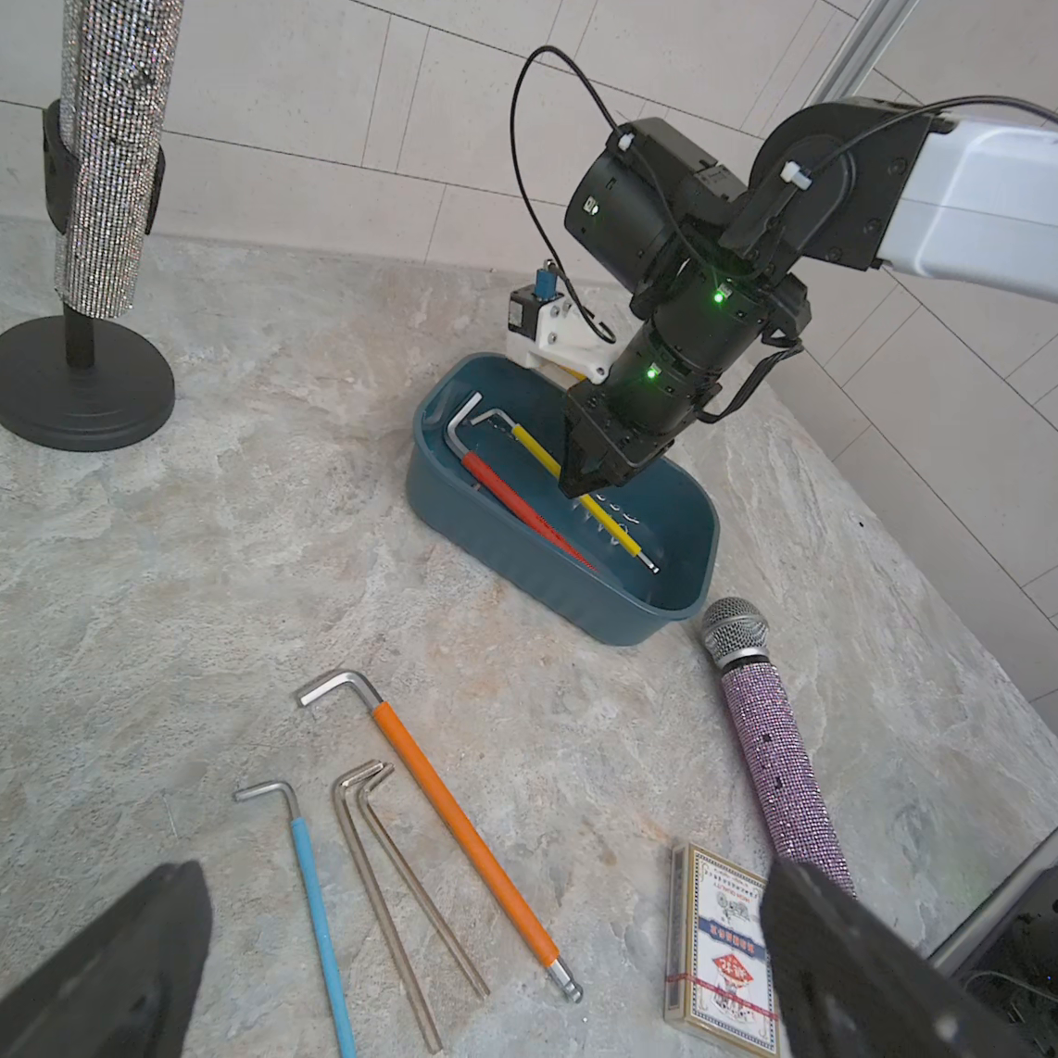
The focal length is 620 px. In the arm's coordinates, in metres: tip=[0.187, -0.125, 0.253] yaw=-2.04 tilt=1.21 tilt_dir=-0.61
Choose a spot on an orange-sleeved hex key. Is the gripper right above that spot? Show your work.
Orange-sleeved hex key: at (339, 677)
Spot straight below the gripper: (285, 1021)
Error right in the image ≈ -0.003 m
Error up in the image ≈ 0.145 m
Image right, in the arm's axes = (cos(yaw), sin(yaw)) = (cos(-2.04), sin(-2.04)) = (-0.452, -0.892)
Image up, in the arm's axes = (-sin(yaw), cos(yaw)) = (0.892, -0.452)
Move = error right * image right + error up * image up = -0.003 * (-0.452, -0.892) + 0.145 * (0.892, -0.452) = (0.131, -0.063) m
Goal = tip + move = (0.187, -0.125) + (0.131, -0.063) = (0.318, -0.188) m
Distance to move = sqrt(0.131^2 + (-0.063)^2) = 0.145 m
Lined up (within 0.02 m)? 0.145 >= 0.02, so no
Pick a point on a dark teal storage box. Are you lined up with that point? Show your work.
Dark teal storage box: at (617, 600)
Spot straight below the gripper: (285, 1021)
Error right in the image ≈ 0.162 m
Error up in the image ≈ 0.209 m
Image right, in the arm's axes = (cos(yaw), sin(yaw)) = (cos(-2.04), sin(-2.04)) = (-0.452, -0.892)
Image up, in the arm's axes = (-sin(yaw), cos(yaw)) = (0.892, -0.452)
Move = error right * image right + error up * image up = 0.162 * (-0.452, -0.892) + 0.209 * (0.892, -0.452) = (0.113, -0.239) m
Goal = tip + move = (0.187, -0.125) + (0.113, -0.239) = (0.300, -0.364) m
Distance to move = sqrt(0.113^2 + (-0.239)^2) = 0.264 m
Lined up (within 0.02 m)? 0.264 >= 0.02, so no
